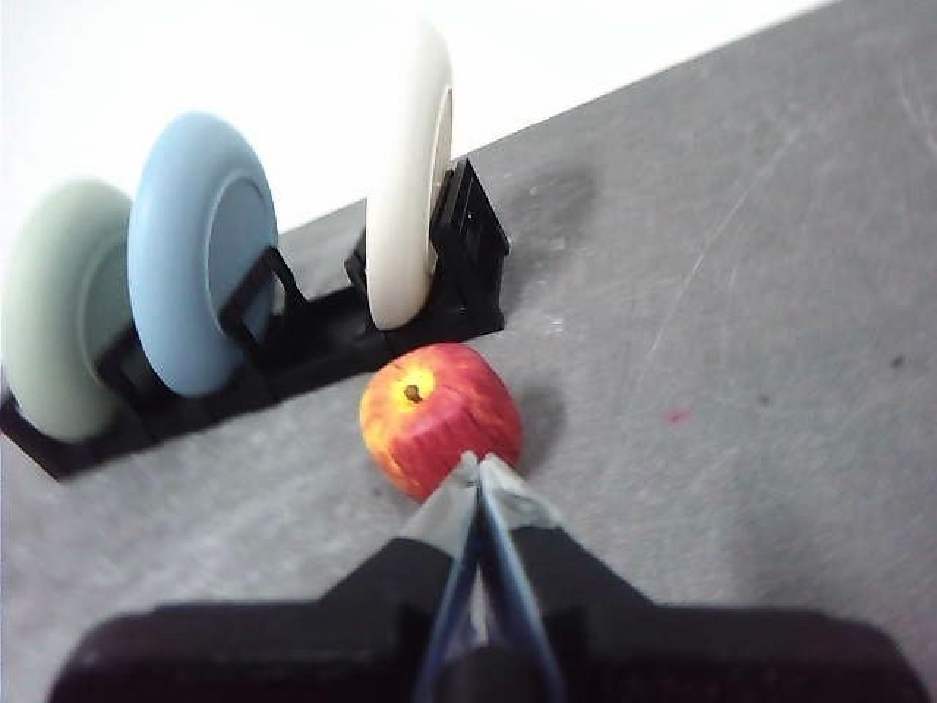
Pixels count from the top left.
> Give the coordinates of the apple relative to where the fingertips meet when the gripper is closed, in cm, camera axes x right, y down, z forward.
(-1.8, -0.3, 14.6)
